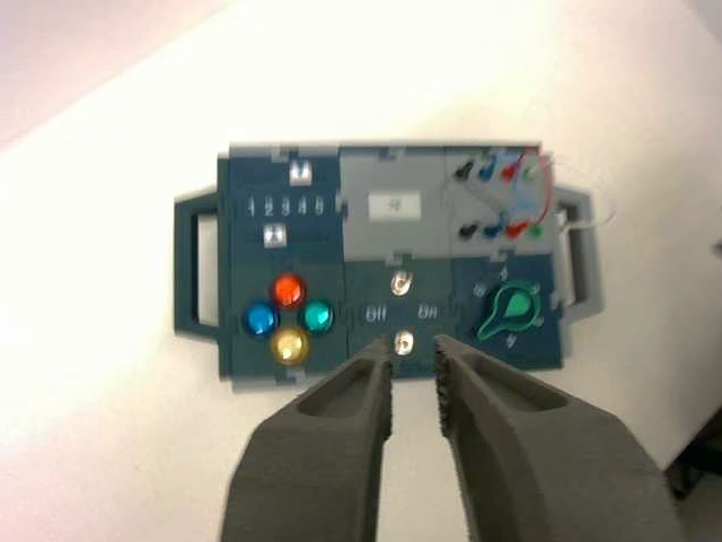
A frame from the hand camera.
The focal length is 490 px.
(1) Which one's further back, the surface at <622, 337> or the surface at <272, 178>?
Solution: the surface at <622, 337>
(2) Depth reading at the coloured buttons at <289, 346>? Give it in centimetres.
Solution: around 41.7 centimeters
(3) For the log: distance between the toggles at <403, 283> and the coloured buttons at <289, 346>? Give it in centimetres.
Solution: around 11.5 centimeters
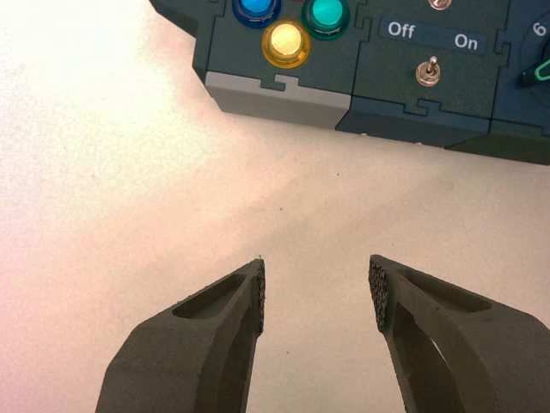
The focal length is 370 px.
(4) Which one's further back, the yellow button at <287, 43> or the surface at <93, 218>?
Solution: the surface at <93, 218>
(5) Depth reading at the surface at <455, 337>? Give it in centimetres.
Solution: around 7.9 centimeters
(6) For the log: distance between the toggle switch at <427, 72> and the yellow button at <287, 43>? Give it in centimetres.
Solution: around 9.8 centimeters
